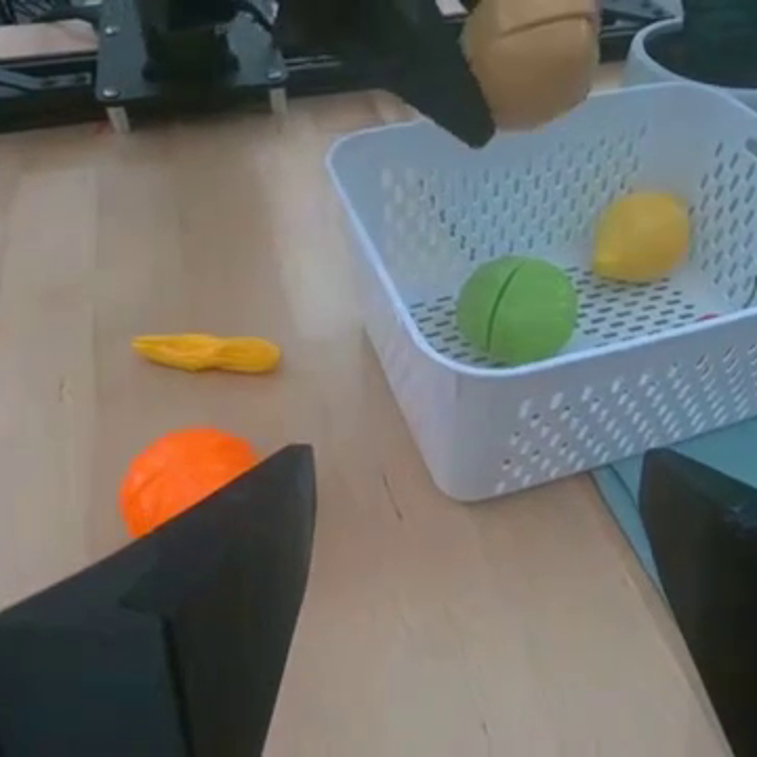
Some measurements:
**Would a rule saying the gripper must be to the left of the lemon located at (x=644, y=219), in the camera's view, be satisfied?**
Yes

**Which direction, left or right as seen by the camera, moves the lemon located at (x=644, y=219) horizontally farther from the orange fruit located at (x=196, y=459)?**
Right

**Suppose the orange fruit located at (x=196, y=459) leans over sideways onto the green ball located at (x=518, y=295). Which side of the orange fruit located at (x=196, y=459) should be propped, right or left, camera's view?**
Right

